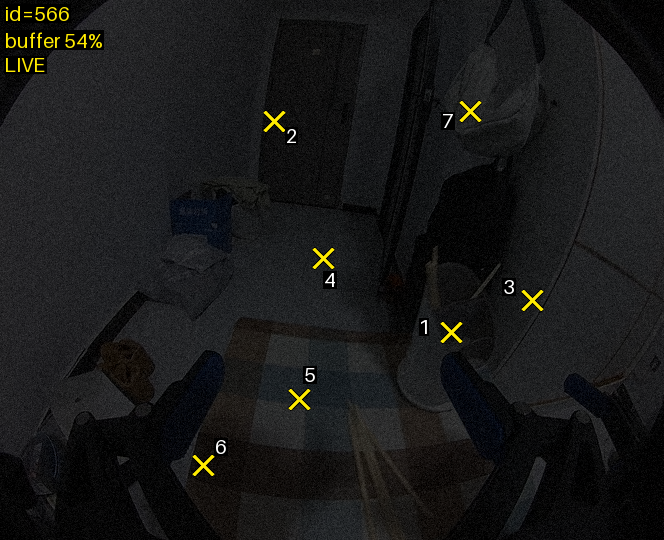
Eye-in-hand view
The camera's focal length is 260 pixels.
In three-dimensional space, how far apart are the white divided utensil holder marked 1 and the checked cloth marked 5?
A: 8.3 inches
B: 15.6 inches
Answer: A
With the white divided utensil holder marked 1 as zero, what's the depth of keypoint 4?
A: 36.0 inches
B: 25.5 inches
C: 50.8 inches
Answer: C
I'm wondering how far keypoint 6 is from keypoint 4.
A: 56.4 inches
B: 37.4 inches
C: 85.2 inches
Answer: A
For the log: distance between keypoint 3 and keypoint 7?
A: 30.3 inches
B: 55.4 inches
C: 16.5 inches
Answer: C
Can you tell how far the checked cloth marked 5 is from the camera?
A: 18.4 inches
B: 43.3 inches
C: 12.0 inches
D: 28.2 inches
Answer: C
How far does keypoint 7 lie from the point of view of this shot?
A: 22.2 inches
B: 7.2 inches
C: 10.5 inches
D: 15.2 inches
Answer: D
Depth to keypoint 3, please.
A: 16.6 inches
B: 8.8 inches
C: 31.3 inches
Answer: A
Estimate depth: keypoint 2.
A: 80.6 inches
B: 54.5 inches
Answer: A
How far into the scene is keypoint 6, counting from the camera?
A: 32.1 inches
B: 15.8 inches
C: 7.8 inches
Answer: C
